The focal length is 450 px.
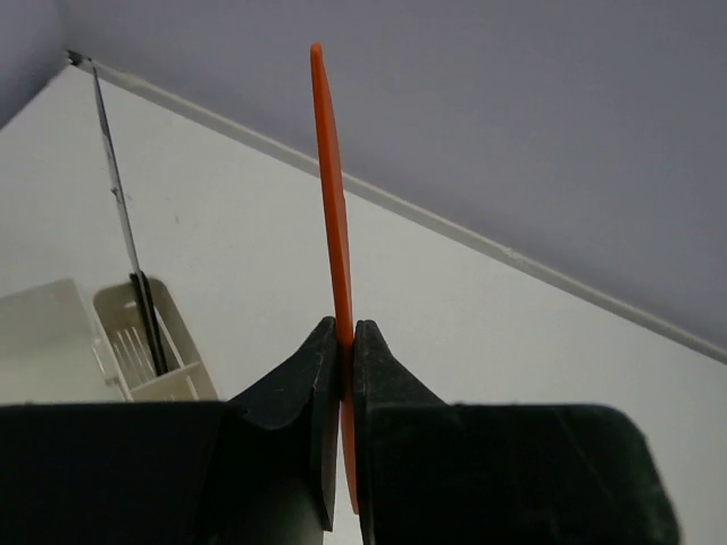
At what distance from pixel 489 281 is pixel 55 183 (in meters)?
0.51

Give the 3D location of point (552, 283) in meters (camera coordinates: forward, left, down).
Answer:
(0.653, -0.274, 0.006)

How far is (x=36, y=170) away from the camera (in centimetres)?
42.8

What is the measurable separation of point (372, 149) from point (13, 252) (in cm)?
39.2

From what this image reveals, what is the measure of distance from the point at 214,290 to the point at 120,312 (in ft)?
0.56

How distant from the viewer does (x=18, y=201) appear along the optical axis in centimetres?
40.7

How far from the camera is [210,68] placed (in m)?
0.52

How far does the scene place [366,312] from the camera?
0.50 m

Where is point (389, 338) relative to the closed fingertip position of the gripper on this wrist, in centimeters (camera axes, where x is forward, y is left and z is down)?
(34.4, -3.1, 5.0)

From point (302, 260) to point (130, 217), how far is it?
0.18m

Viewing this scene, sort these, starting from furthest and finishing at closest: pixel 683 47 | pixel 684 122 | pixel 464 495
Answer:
1. pixel 684 122
2. pixel 683 47
3. pixel 464 495

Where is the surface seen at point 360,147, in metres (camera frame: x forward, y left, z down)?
(0.569, 0.008, -0.169)

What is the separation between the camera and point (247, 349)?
42.6 centimetres

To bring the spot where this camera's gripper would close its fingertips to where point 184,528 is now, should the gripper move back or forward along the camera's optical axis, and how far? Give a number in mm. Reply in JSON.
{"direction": "back", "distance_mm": 117}

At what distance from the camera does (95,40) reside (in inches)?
20.29

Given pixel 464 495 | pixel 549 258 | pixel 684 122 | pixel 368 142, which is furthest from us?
pixel 549 258

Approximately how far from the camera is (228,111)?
1.848 feet

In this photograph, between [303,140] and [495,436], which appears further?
[303,140]

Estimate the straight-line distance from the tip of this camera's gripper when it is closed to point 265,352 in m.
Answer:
0.30

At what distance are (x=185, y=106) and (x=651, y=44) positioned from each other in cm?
50.4

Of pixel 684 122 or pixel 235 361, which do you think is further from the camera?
pixel 684 122

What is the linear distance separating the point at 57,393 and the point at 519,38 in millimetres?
508

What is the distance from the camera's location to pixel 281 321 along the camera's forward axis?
1.487ft

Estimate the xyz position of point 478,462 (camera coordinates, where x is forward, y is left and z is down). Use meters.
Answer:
(0.031, -0.008, 0.013)

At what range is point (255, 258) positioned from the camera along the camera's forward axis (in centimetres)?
47.6

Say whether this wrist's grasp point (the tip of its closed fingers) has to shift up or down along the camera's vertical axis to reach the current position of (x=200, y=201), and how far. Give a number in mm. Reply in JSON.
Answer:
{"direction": "up", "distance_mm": 101}

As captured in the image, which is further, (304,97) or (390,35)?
(304,97)
